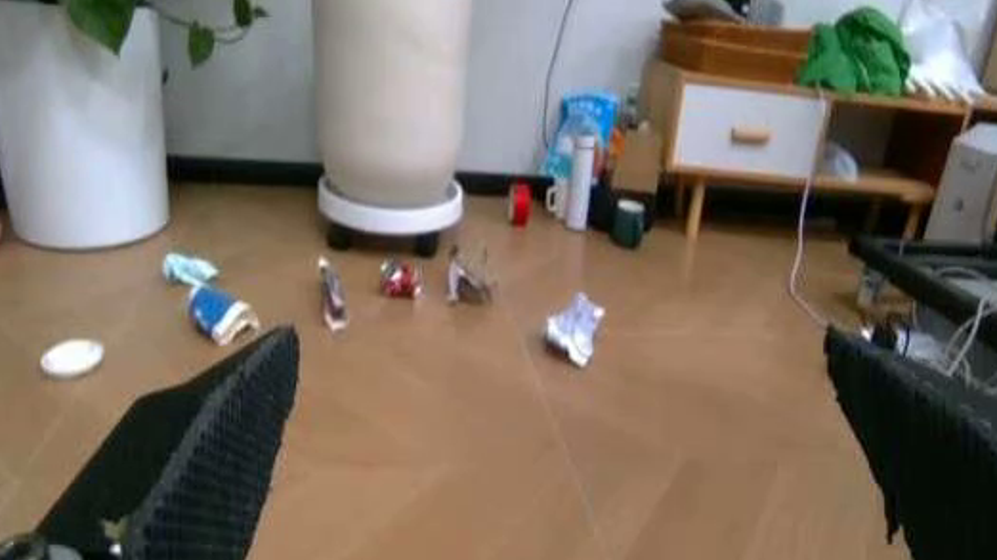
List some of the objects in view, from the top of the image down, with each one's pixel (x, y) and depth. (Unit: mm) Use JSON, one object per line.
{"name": "green cloth", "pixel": [864, 52], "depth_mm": 1951}
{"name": "wooden cabinet", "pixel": [717, 130], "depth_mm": 1863}
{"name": "white bottle", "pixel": [585, 146], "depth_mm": 1858}
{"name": "red tape roll", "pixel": [520, 193], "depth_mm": 1881}
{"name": "crushed red can", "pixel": [398, 280], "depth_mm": 1384}
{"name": "snack bar wrapper", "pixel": [468, 280], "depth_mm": 1403}
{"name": "snack bar wrapper", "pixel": [335, 316], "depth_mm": 1277}
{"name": "snack bar wrapper", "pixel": [570, 331], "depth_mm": 1272}
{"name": "white plastic lid", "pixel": [75, 358], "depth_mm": 1042}

